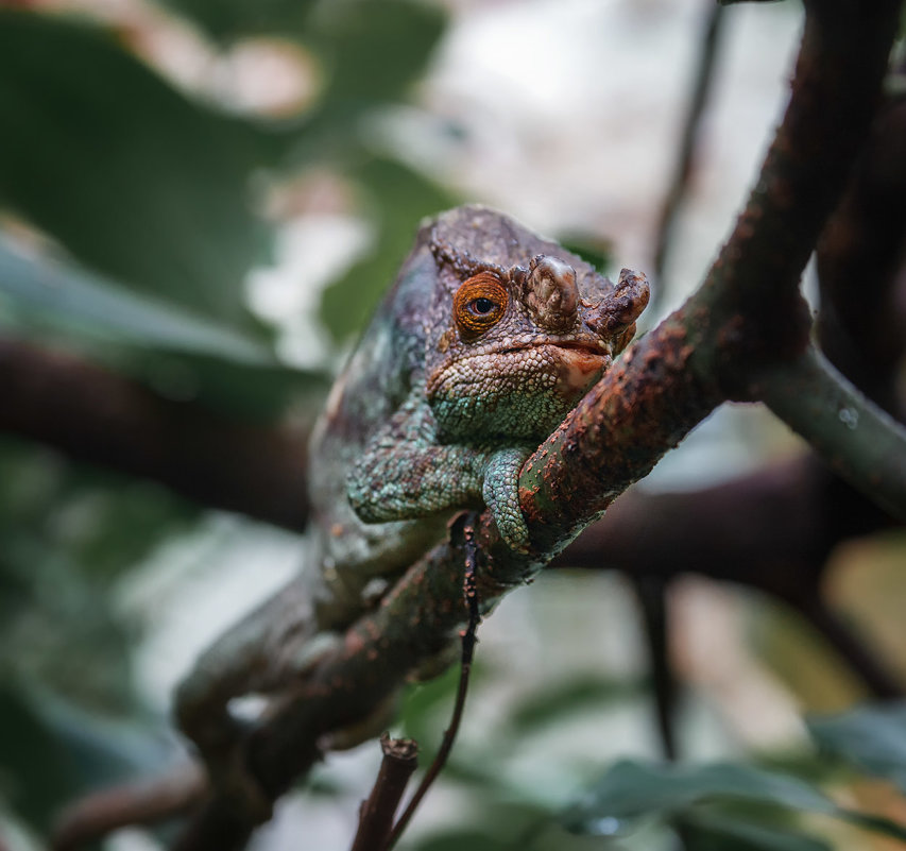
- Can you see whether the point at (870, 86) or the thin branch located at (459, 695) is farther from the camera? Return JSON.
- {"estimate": "thin branch located at (459, 695)"}
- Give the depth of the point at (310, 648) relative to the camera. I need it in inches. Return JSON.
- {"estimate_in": 23.5}
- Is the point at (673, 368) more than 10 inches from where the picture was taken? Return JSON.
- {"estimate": true}
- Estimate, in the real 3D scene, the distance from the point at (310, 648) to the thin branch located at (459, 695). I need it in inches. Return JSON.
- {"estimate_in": 6.1}
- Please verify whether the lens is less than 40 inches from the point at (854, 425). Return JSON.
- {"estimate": true}
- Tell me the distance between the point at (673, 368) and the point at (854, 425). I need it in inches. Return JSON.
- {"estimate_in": 1.9}
